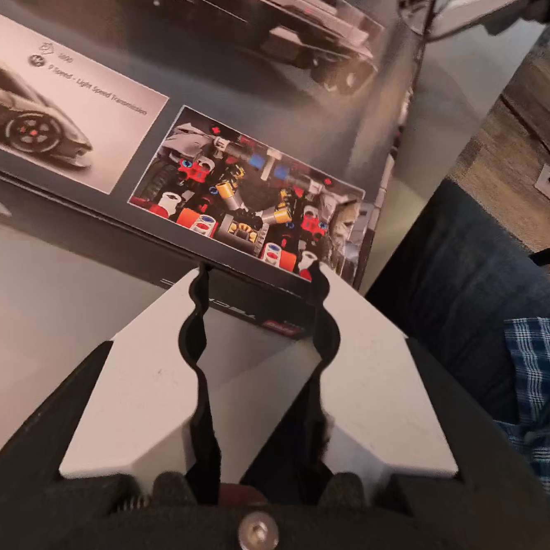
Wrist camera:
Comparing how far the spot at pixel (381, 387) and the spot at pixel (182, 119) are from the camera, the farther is the spot at pixel (182, 119).
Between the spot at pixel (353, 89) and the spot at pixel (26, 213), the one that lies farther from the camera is the spot at pixel (353, 89).
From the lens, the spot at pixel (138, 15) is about 17.3 cm away.
